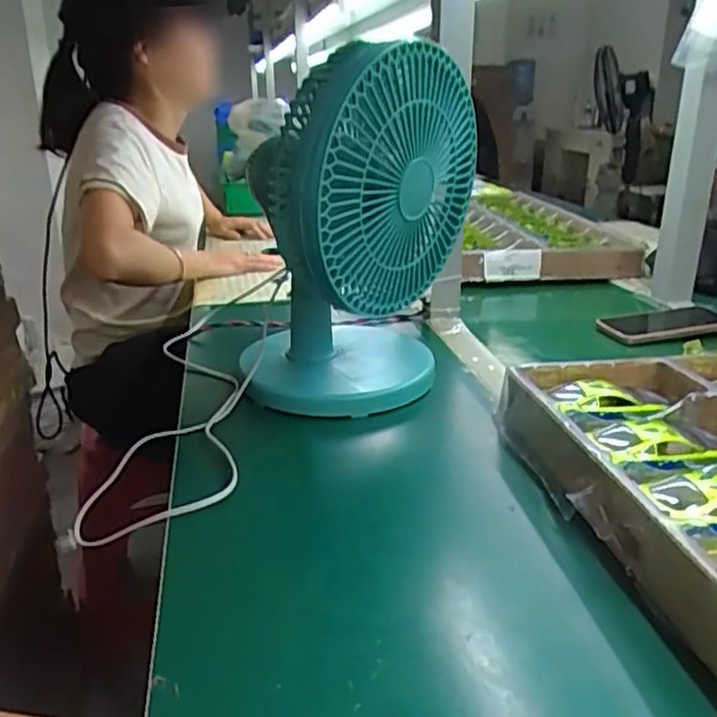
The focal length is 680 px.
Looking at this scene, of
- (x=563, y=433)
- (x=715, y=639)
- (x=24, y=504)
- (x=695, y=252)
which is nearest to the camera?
(x=715, y=639)

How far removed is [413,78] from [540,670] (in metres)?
0.42

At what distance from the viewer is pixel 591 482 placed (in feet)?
1.48

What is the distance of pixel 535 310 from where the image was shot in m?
1.07

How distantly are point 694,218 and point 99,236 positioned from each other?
0.80m

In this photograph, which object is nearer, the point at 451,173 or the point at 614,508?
the point at 614,508

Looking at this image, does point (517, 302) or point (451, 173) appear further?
point (517, 302)

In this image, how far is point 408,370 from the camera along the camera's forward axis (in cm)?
67.7

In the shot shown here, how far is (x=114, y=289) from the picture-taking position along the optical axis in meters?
1.24

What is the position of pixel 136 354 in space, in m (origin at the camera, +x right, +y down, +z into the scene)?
(-0.347, -0.007, 1.067)

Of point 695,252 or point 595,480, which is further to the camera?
point 695,252

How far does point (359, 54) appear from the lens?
18.32 inches

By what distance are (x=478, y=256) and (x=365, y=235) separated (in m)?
0.50

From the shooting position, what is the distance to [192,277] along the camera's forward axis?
3.691 ft

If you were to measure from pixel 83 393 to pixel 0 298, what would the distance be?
0.21 meters

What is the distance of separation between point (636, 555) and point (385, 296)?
12.04 inches

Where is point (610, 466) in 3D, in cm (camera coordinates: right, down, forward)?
(16.5, 7.1, 44.6)

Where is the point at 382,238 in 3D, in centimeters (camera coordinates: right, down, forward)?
(2.0, -10.0, 57.2)

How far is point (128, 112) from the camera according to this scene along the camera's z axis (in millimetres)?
1319

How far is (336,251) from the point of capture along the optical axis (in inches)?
21.47

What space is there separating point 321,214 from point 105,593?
4.684 ft

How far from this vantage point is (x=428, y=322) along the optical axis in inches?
34.59

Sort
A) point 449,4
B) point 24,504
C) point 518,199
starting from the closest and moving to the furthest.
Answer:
point 449,4
point 24,504
point 518,199
